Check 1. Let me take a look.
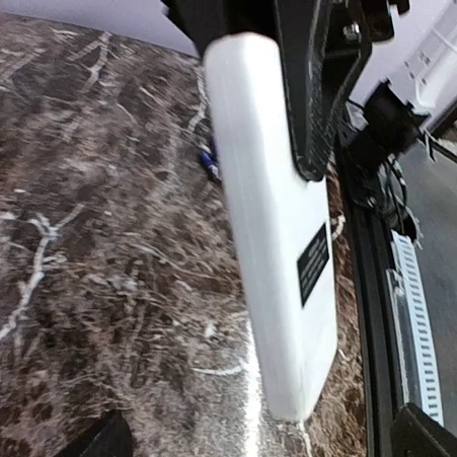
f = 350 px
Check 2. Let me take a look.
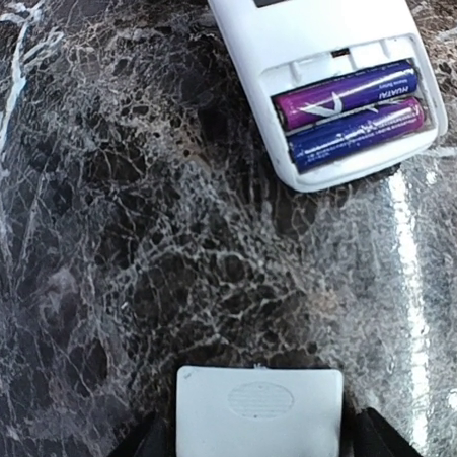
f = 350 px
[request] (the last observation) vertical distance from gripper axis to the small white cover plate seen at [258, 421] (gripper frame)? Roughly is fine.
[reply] 4 mm up
